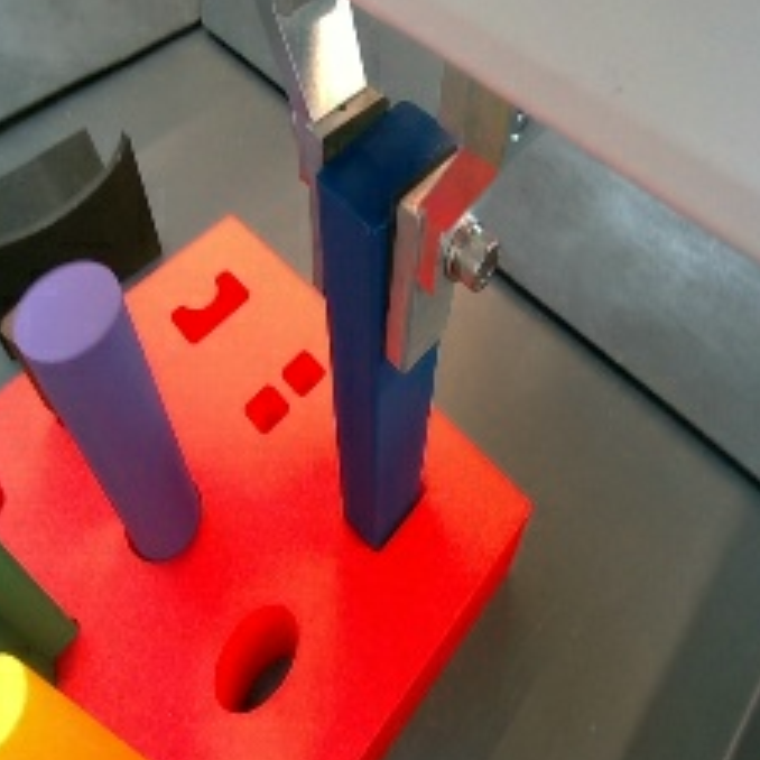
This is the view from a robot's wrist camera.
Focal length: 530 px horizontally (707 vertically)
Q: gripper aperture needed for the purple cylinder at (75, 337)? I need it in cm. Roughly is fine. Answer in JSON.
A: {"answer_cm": 3}
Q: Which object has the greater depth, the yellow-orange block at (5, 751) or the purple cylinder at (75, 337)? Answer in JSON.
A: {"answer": "purple cylinder"}
